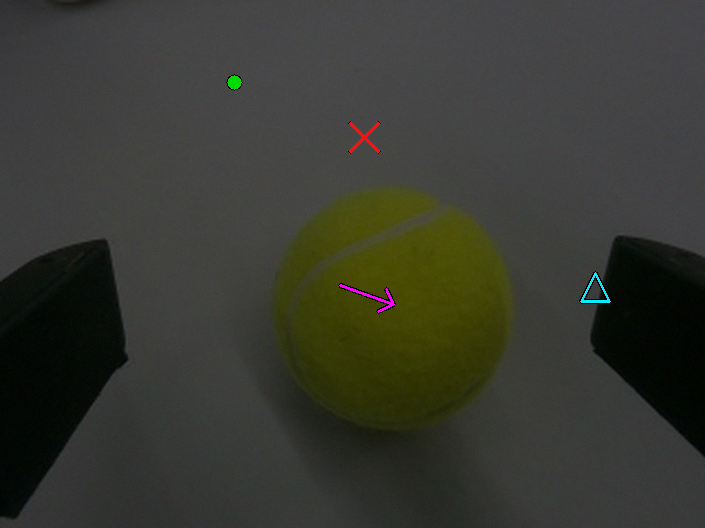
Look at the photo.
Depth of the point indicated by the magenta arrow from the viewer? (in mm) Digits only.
107
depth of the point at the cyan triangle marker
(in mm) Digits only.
180
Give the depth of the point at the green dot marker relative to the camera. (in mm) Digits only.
230
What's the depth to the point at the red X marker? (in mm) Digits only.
214
